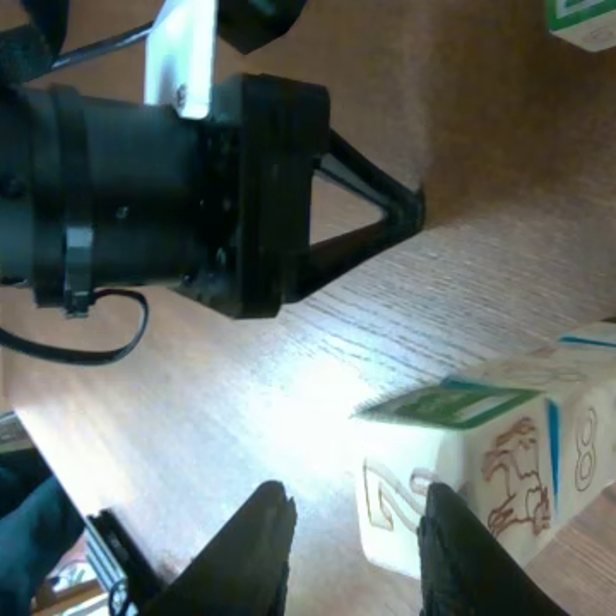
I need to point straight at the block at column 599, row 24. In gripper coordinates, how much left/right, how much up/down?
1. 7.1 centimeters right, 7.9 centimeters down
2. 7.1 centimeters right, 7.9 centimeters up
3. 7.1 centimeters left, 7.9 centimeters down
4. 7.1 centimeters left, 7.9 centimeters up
2
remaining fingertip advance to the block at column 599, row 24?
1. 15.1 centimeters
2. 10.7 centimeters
2
